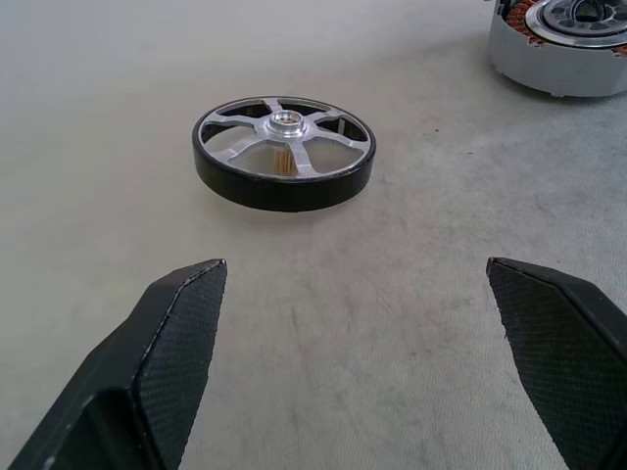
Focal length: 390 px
How do the point at (572, 398) and the point at (27, 373) compare, which is closer to the camera? -> point at (572, 398)
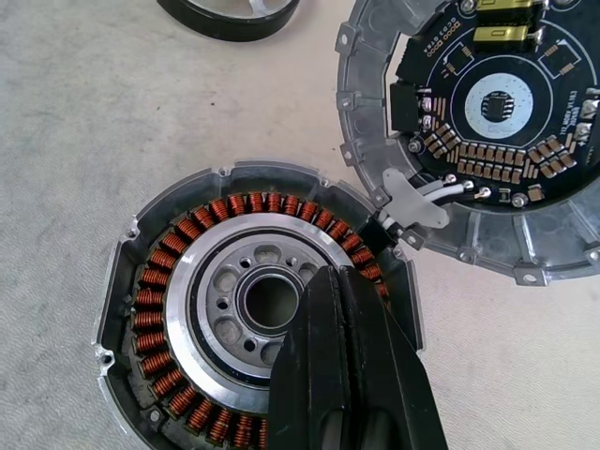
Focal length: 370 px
How do the point at (293, 115) and the point at (591, 121) compare, which is closer to the camera? -> point at (591, 121)
